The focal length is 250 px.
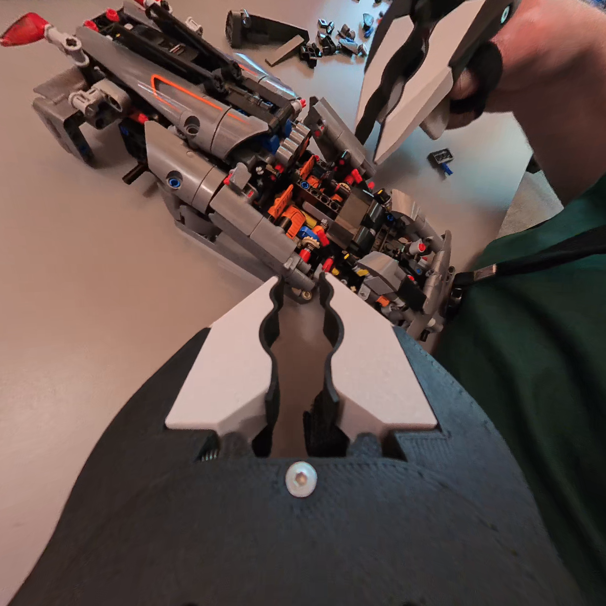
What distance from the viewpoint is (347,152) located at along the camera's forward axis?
17.4 cm

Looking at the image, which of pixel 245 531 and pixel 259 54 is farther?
pixel 259 54

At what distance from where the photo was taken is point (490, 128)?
34.2cm

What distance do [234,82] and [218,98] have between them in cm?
1.7

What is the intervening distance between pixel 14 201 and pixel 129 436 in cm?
17.0

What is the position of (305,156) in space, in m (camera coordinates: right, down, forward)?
(0.002, -0.096, 0.167)

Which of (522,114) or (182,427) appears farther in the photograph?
(522,114)

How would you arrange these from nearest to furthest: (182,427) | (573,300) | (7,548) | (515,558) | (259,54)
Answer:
(515,558), (182,427), (7,548), (573,300), (259,54)

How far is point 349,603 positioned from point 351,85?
1.182 feet

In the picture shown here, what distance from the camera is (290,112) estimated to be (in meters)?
0.143

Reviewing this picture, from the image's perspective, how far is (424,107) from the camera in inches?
6.76

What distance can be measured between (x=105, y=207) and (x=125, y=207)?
0.010m

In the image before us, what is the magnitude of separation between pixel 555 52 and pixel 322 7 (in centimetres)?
24.0

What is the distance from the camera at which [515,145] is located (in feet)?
1.162

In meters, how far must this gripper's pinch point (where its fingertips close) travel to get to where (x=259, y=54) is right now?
0.232

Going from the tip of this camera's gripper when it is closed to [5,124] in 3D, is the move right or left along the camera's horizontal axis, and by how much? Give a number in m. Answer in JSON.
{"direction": "left", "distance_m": 0.176}

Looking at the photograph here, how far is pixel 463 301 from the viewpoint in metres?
0.198

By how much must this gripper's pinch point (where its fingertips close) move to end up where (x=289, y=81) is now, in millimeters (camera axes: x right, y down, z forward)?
(-13, -192, 86)

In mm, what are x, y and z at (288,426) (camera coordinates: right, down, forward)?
(-9, 78, 161)

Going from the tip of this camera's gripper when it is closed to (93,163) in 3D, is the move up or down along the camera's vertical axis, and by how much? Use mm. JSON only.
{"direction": "up", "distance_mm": 73}

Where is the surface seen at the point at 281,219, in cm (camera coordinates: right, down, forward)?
(-1.3, -4.9, 15.1)

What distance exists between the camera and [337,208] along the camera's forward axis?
16.8 cm

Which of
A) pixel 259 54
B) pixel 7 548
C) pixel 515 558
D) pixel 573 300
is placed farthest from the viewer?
pixel 259 54

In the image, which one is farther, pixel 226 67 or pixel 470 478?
pixel 226 67

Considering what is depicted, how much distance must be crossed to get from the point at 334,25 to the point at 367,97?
179 millimetres

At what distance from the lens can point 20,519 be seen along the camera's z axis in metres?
0.112

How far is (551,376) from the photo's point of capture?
133 mm
